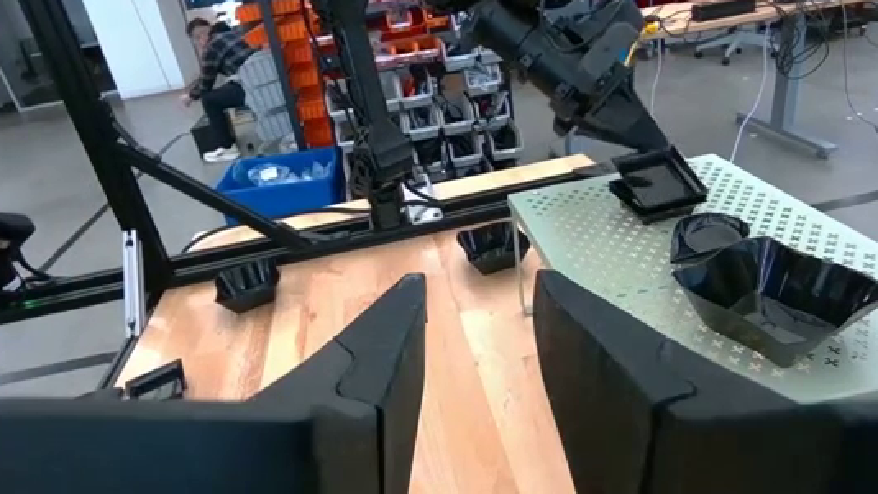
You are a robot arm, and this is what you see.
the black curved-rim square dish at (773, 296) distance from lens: 13.9 inches
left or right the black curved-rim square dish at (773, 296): right
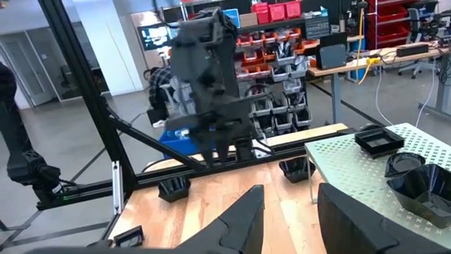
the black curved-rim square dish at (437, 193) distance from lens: 13.9 inches
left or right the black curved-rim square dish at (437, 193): right
